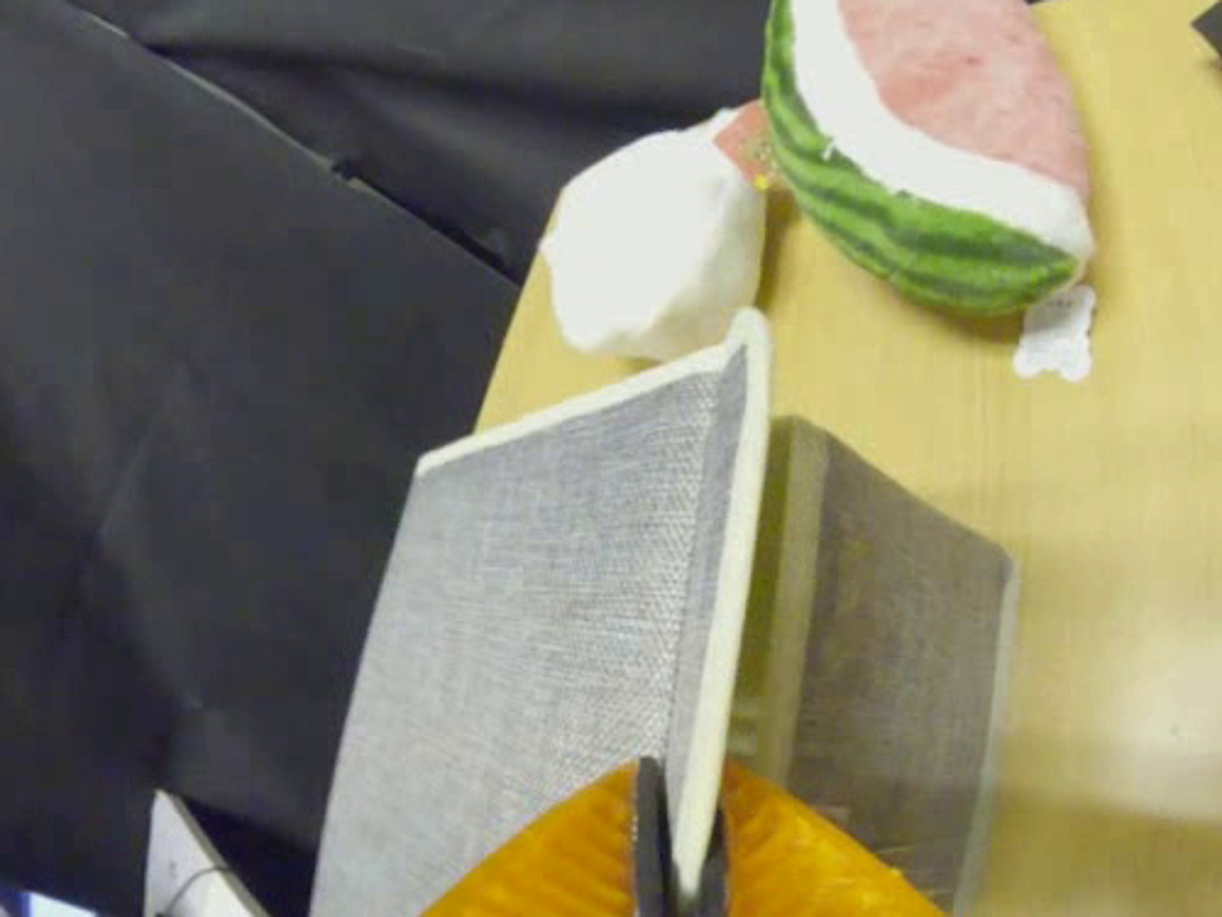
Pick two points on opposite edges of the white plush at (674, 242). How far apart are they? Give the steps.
Physical size ≈ 13.5 cm
Edge pixels: (550, 278), (764, 217)
Size in pixels = √((764 − 550)² + (278 − 217)²) = 223 px
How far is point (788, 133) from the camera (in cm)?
35.2
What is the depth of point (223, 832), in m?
0.773
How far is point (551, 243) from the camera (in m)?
0.492
